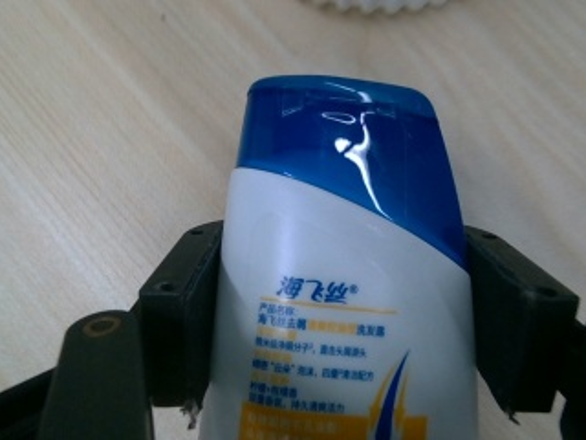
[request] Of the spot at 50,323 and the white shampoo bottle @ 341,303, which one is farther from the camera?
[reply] the spot at 50,323
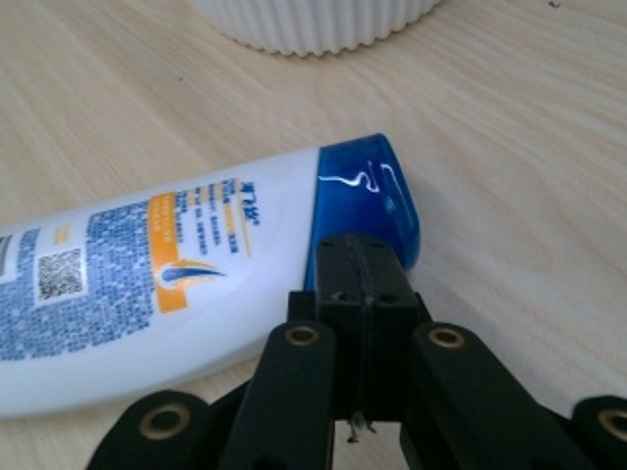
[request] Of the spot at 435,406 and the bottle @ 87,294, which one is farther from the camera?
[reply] the bottle @ 87,294
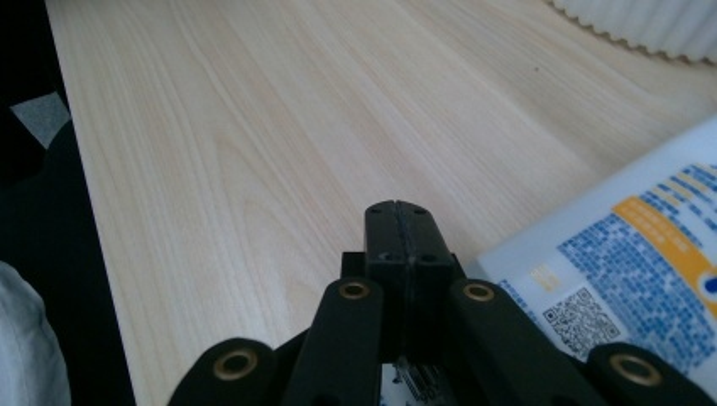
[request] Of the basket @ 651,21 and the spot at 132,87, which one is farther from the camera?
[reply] the spot at 132,87
